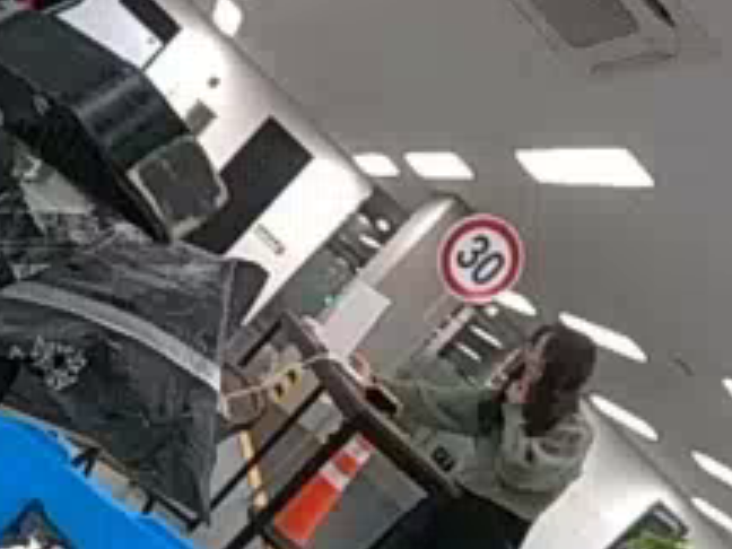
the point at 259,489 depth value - 3.30 m.
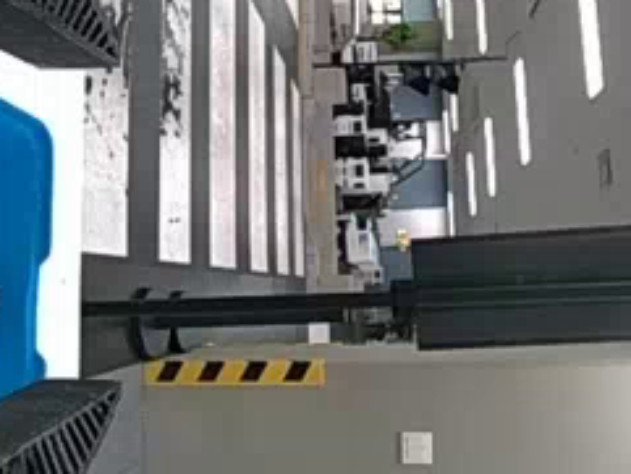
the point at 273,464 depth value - 2.44 m.
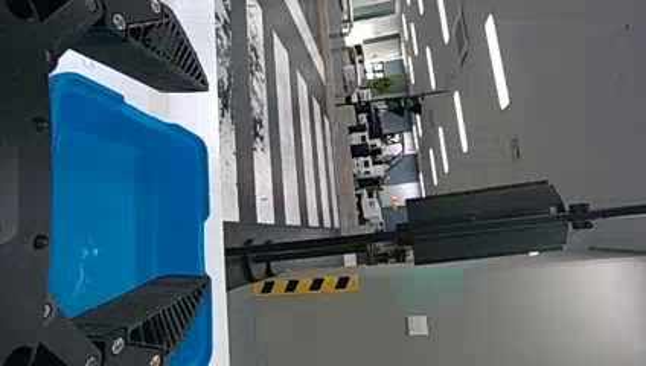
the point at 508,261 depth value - 2.30 m.
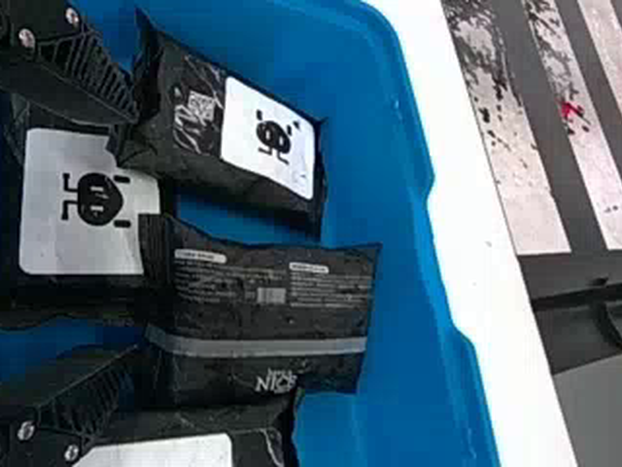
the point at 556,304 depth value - 1.39 m.
